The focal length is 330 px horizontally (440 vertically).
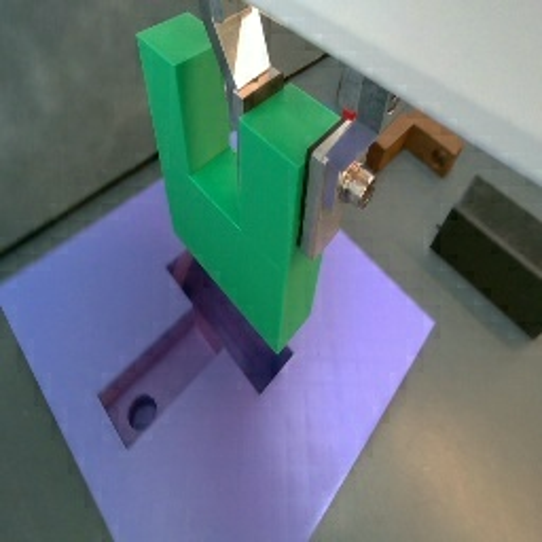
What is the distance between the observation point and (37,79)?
0.304 meters

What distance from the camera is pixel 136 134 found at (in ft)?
1.191

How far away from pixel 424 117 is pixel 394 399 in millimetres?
299

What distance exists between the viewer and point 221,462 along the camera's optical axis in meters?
0.192

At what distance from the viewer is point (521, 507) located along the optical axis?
0.818 ft

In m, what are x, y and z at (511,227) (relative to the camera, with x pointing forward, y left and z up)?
(0.364, -0.274, 0.038)

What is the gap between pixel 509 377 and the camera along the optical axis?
11.82 inches

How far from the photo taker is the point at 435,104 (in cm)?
6.6

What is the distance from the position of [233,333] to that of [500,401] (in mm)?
238

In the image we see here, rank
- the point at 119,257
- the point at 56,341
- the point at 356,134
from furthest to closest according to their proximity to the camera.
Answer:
the point at 119,257 → the point at 56,341 → the point at 356,134

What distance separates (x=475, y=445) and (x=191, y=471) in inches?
8.99

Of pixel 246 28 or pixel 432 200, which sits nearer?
pixel 246 28

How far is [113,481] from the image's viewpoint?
0.596 ft

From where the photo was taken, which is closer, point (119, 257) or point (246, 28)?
point (246, 28)

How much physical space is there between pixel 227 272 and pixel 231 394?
0.063m

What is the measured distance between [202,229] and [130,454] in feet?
0.345

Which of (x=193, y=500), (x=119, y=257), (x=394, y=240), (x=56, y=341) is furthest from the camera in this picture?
(x=394, y=240)

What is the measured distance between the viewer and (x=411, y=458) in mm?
258

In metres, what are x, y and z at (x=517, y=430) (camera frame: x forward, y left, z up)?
(0.278, -0.214, -0.100)

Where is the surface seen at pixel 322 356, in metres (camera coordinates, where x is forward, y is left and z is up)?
(0.231, -0.041, -0.044)

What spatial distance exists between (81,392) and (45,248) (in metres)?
0.162

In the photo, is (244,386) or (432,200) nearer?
(244,386)

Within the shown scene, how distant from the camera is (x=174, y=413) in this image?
202 millimetres
